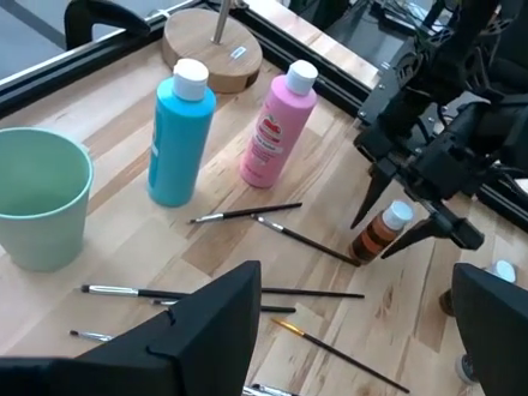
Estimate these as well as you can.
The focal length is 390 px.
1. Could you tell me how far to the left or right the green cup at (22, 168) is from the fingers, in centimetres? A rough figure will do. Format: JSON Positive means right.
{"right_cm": -25}
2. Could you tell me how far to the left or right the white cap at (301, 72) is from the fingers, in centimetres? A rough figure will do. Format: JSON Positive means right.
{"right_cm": -3}
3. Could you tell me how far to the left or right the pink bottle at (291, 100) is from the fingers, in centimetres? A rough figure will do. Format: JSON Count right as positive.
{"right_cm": -4}
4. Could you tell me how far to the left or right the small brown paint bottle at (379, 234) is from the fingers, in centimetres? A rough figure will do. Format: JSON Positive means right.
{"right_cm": 5}
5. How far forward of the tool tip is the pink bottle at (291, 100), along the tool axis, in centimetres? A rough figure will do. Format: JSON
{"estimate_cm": 31}
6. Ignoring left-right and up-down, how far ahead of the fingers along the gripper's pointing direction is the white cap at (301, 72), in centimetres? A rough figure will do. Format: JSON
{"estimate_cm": 31}
